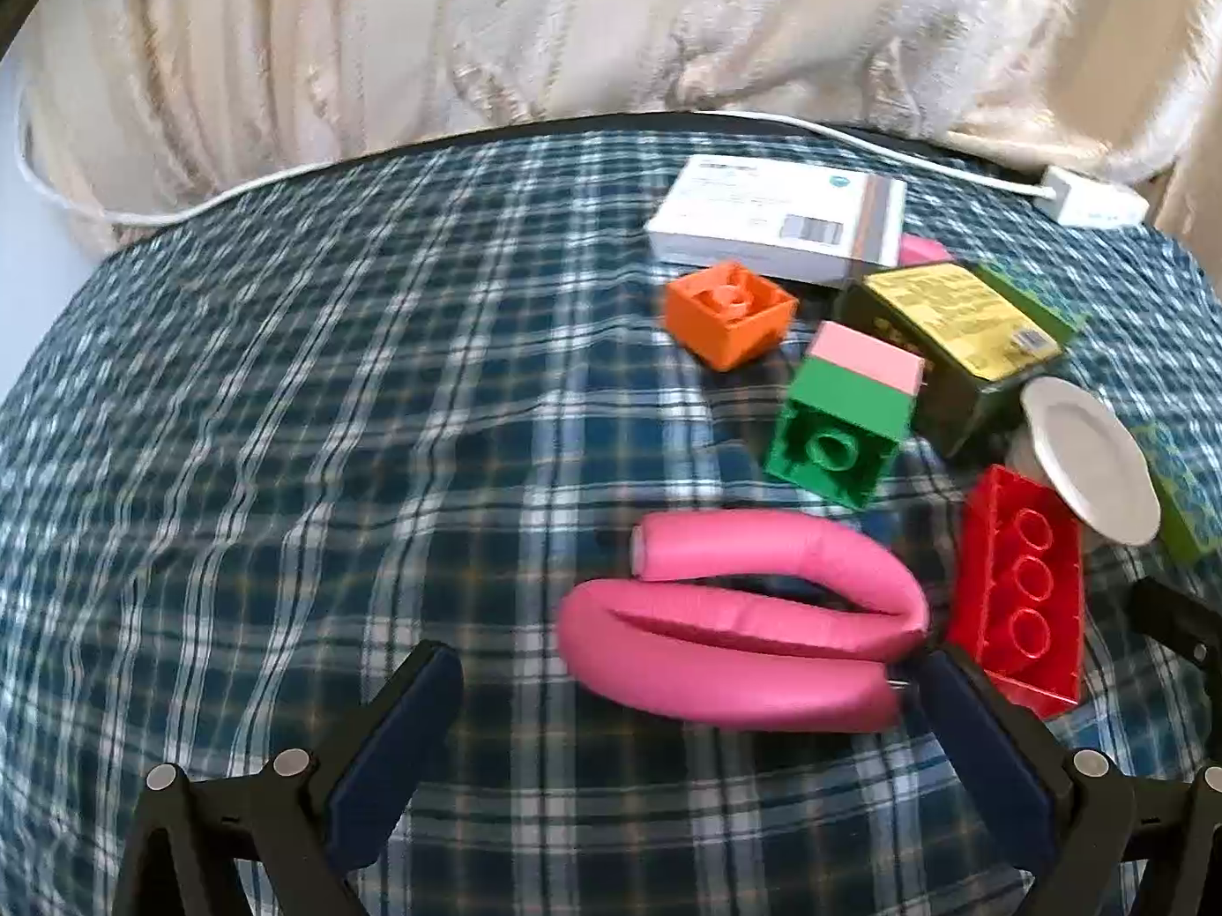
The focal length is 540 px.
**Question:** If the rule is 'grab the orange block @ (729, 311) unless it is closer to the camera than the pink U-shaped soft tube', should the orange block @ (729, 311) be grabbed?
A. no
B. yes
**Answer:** B

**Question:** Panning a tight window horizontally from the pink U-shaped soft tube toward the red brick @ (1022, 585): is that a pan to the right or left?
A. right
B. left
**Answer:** A

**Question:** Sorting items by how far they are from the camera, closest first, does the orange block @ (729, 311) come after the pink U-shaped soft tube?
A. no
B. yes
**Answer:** B

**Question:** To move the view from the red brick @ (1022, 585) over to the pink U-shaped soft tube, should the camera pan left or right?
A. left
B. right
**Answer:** A

